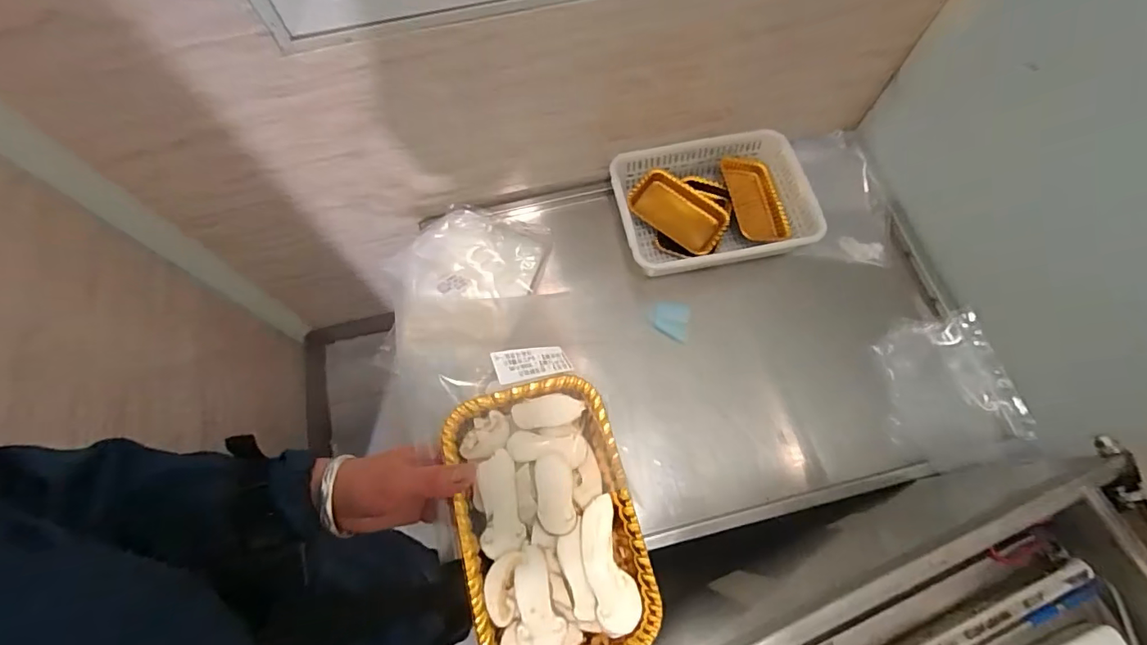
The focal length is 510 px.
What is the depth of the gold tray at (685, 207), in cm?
97.2
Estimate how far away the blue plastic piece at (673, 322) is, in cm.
92.9
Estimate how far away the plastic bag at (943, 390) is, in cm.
85.9
